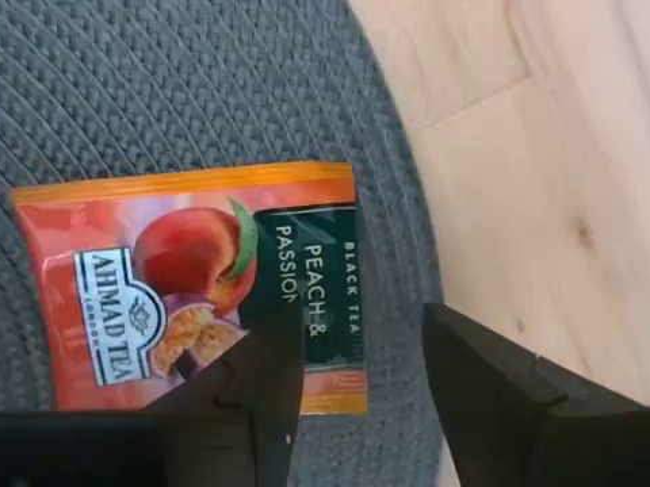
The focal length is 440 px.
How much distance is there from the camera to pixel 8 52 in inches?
3.93

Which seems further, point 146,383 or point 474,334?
point 146,383

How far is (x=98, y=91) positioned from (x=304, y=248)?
2.37 inches

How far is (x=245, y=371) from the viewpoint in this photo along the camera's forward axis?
0.07m

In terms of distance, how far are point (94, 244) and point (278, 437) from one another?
0.206 feet

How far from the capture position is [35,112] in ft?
0.33

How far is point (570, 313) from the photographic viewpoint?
11.8cm

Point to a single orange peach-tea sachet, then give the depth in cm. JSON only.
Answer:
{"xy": [190, 292], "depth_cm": 10.4}

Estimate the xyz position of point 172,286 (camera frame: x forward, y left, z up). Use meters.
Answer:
(0.103, 0.036, -0.010)

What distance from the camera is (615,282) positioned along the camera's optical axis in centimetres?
11.7

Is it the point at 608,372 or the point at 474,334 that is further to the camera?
the point at 608,372

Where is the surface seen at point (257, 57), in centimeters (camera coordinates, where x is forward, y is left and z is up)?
(10.3, 1.6, 4.4)

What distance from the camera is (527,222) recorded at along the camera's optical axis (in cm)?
11.4

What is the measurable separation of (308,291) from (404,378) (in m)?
0.04

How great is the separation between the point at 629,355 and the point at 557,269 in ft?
0.11

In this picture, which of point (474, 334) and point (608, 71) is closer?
point (474, 334)

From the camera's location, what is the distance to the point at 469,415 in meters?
0.08

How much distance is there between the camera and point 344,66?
4.10 inches
